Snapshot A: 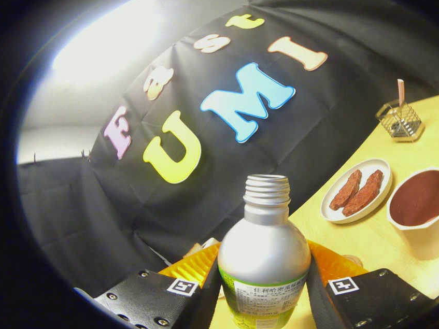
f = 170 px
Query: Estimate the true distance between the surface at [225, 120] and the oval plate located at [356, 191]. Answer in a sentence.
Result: The actual distance between the surface at [225, 120] and the oval plate located at [356, 191] is close to 580 mm.
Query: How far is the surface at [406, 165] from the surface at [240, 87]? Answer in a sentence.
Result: The real-world distance between the surface at [406, 165] and the surface at [240, 87] is approximately 712 mm.
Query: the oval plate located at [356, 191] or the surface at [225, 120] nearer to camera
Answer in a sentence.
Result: Between the oval plate located at [356, 191] and the surface at [225, 120], the one that comes first in depth is the oval plate located at [356, 191].
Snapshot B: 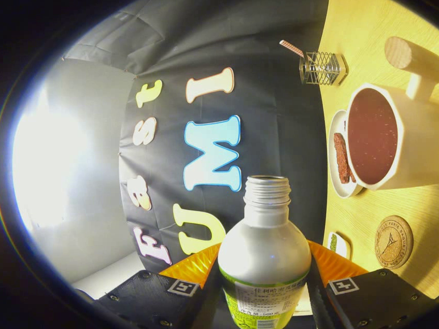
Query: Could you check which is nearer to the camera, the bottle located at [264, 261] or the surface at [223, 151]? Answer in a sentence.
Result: The bottle located at [264, 261] and the surface at [223, 151] differ in depth, and the closer of them is the bottle located at [264, 261].
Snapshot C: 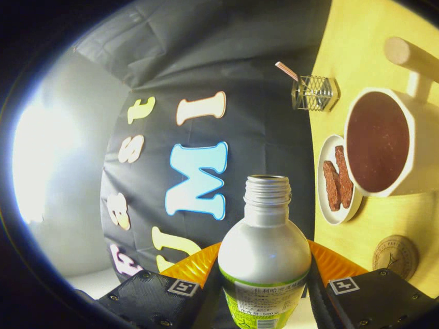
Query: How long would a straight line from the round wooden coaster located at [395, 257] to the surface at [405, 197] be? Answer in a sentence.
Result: The distance of the round wooden coaster located at [395, 257] from the surface at [405, 197] is about 95 mm.
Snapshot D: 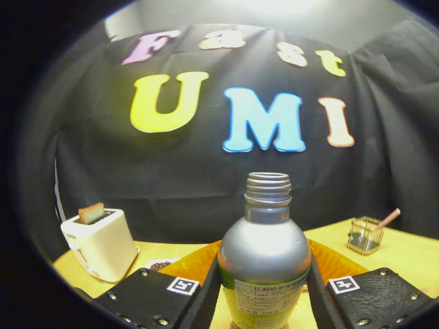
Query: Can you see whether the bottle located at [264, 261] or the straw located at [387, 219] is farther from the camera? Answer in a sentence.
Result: When the bottle located at [264, 261] and the straw located at [387, 219] are compared by camera distance, the farther is the straw.
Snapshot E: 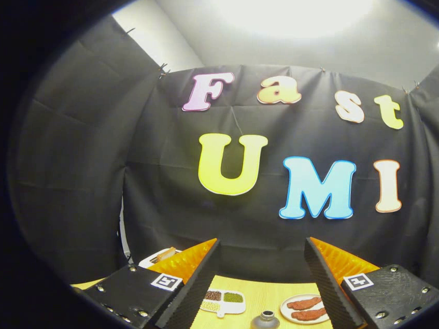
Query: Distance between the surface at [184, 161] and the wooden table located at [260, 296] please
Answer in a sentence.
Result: Going straight from the surface at [184, 161] to the wooden table located at [260, 296] covers 730 mm.
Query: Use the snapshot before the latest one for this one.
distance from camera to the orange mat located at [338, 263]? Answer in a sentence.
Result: In camera coordinates, the orange mat located at [338, 263] has a depth of 73 mm.
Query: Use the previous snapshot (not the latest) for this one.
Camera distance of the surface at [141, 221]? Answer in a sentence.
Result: The surface at [141, 221] lies at roughly 572 mm from the camera.
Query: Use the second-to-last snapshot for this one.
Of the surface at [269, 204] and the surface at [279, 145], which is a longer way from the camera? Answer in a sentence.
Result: Of the two, the surface at [269, 204] and the surface at [279, 145], the farther is the surface at [279, 145].
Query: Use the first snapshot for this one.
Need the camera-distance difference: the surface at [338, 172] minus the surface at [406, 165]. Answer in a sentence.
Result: Along the depth axis, the surface at [338, 172] lies beyond the surface at [406, 165] by 251 mm.
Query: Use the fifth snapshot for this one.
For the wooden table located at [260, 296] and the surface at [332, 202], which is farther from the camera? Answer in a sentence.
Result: Checking the wooden table located at [260, 296] against the surface at [332, 202], the farther from the camera turns out to be the surface at [332, 202].
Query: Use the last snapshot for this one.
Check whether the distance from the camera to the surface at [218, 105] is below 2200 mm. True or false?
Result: true
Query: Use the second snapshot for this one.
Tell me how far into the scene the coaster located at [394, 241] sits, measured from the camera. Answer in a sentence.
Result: Measured from the camera, the coaster located at [394, 241] is 111 mm away.
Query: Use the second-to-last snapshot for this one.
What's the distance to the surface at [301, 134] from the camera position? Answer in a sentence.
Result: The z-distance from the camera to the surface at [301, 134] is 655 mm.
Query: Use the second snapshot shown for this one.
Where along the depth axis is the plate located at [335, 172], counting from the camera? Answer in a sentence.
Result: The distance between the lens and the plate located at [335, 172] is 358 mm.
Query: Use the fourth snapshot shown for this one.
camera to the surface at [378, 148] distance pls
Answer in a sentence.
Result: From the lens, the surface at [378, 148] is about 650 mm away.
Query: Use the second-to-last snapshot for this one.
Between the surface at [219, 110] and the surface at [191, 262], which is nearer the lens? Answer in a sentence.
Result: Checking the surface at [191, 262] against the surface at [219, 110], the one with less depth is the surface at [191, 262].
